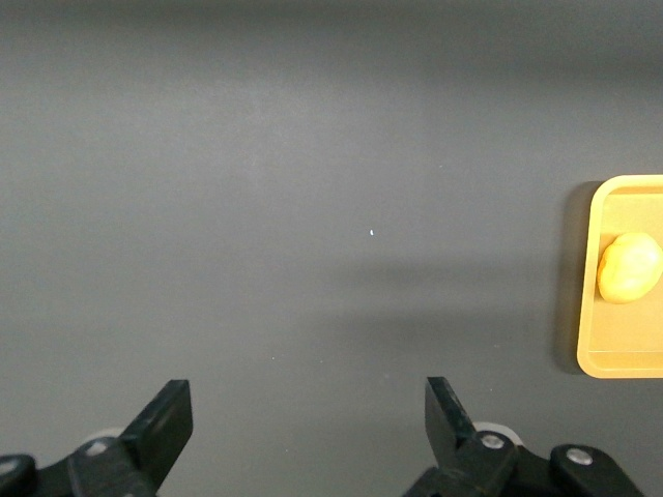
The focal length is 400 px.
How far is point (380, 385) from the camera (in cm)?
56.1
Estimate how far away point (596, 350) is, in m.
0.54
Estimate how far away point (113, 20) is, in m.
0.48
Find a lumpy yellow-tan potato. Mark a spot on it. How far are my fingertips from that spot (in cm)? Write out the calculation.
Where the fingertips would meet: at (309, 404), depth: about 16.4 cm
Lumpy yellow-tan potato: at (632, 263), depth: about 47.6 cm
Forward = object depth - fingertip depth = 47.6 - 16.4 = 31.2 cm
Right of the fingertips: about 36.6 cm
Down from the fingertips: about -5.0 cm
Distance = sqrt(forward^2 + right^2 + down^2) = sqrt(31.2^2 + 36.6^2 + (-5.0)^2) = 48.4 cm
